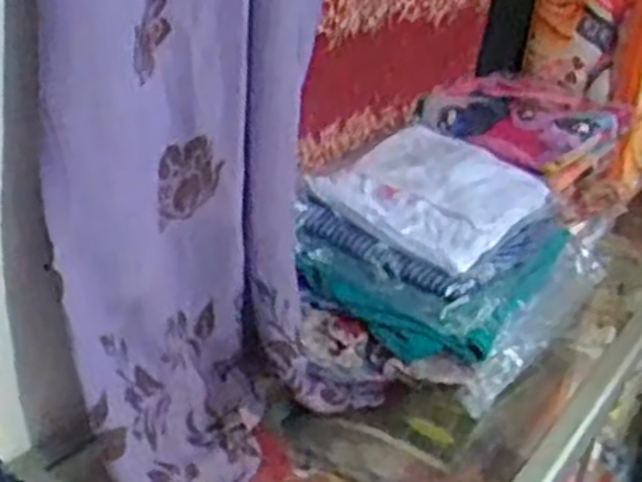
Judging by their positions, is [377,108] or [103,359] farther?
[377,108]

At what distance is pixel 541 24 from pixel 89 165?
39.84 inches

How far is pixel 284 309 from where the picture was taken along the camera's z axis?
0.872m

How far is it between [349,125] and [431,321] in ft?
0.932

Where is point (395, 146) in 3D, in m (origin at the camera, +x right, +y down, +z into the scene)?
(0.090, -0.114, 1.158)

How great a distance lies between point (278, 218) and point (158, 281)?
122mm

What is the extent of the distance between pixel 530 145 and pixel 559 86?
1.078 ft

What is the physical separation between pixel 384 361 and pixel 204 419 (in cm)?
19.0

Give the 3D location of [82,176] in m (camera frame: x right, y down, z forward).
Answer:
(-0.162, -0.044, 0.653)

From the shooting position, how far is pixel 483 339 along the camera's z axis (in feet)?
3.059

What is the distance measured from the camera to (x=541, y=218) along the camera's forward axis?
1.127 metres

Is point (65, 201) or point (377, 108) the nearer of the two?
point (65, 201)

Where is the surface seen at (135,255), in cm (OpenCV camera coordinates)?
(-14.2, 1.1, 73.7)

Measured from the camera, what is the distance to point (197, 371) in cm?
88.3

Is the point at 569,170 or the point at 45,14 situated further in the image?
the point at 569,170

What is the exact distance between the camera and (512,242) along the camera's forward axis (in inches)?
40.73

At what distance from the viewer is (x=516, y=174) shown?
1154 millimetres

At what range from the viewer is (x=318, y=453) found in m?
1.073

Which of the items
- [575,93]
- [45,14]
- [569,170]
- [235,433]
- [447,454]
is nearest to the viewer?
[45,14]

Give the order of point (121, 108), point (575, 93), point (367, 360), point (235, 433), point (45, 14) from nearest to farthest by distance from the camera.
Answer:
point (45, 14) → point (121, 108) → point (235, 433) → point (367, 360) → point (575, 93)

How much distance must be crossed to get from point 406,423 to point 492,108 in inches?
17.65

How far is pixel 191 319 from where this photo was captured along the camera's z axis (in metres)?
0.840

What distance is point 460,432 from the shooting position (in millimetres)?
1163
